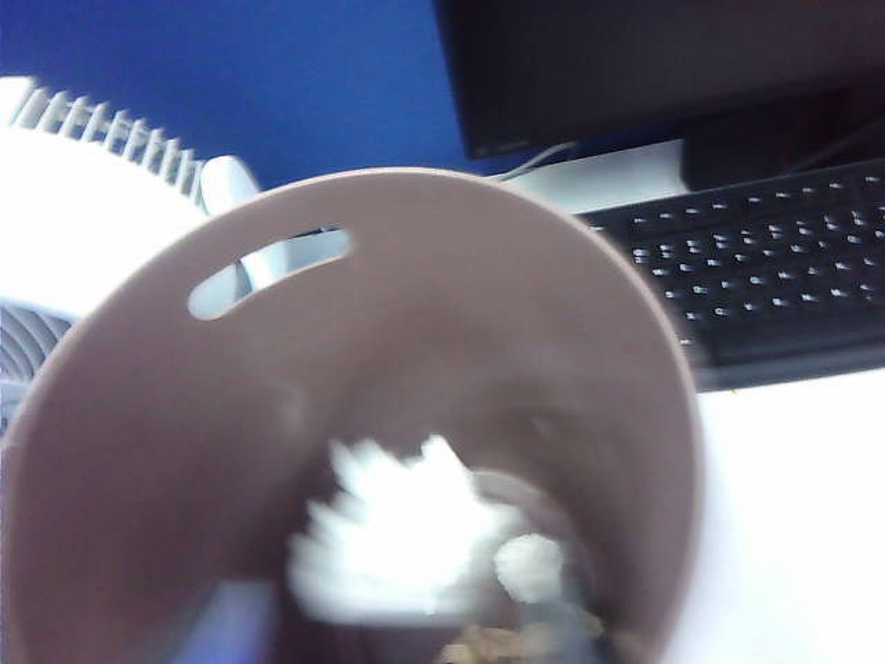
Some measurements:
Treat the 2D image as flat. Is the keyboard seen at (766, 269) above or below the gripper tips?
Above.
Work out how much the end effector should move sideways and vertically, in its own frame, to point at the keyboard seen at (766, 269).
Right: 9.0 inches, then down: 3.9 inches.
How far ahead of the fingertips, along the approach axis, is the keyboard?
13.9 inches.
